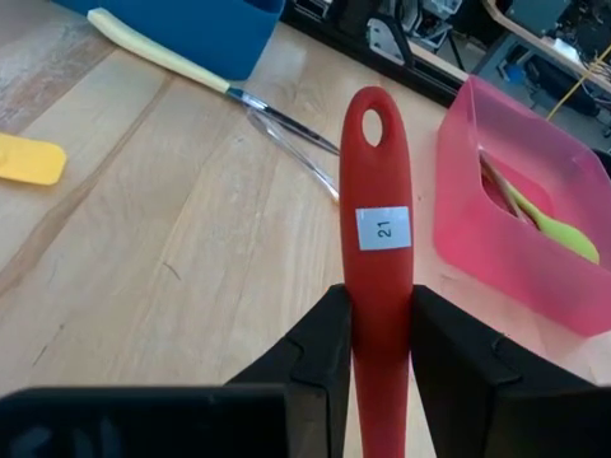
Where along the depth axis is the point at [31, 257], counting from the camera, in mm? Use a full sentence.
The range from the camera to the point at [31, 257] is 196 mm.
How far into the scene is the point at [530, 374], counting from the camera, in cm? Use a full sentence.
The distance between the lens and the point at [530, 374] is 5.8 cm.
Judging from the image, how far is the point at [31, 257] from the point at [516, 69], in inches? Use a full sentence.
Going straight from the point at [31, 257] to the point at [516, 69] covers 129.3 in.
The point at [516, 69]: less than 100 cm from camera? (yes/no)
No
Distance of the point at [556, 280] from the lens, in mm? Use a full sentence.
The depth of the point at [556, 280] is 303 mm.
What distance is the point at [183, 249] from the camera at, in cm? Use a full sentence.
The range from the camera to the point at [183, 249] is 23.2 cm.
